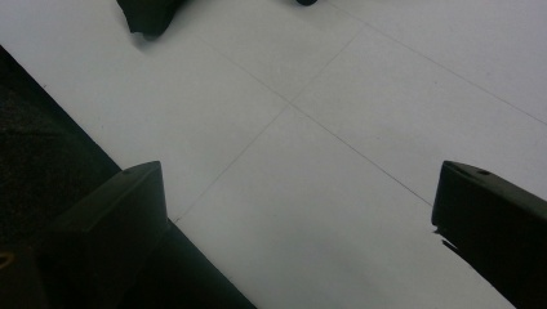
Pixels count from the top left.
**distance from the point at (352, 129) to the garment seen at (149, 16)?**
16.9cm

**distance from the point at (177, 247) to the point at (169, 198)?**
3.1cm

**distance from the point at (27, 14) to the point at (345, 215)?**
30.7cm

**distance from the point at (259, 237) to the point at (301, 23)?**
16.6cm

